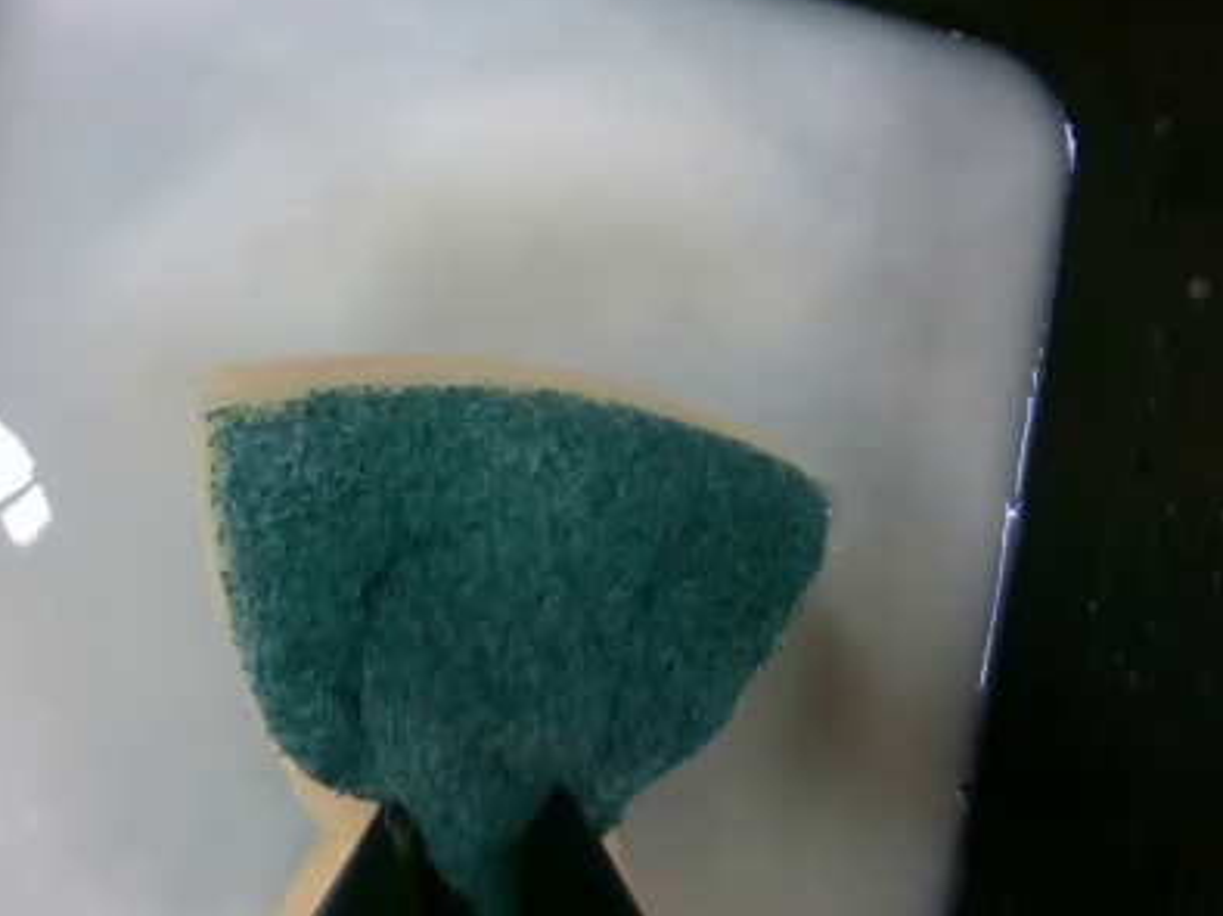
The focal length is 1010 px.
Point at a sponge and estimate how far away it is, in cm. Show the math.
Pixel: (516, 548)
Edge pixels: (210, 476), (657, 774)
Size in pixels = √((657 - 210)² + (774 - 476)²) = 537 px
Actual size ≈ 5.2 cm
Depth = focal length × actual size / size in pixels = 1010 × 5.2 / 537 = 9.8 cm
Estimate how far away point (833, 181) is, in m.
0.149
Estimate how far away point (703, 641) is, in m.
0.097
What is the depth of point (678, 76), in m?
0.147
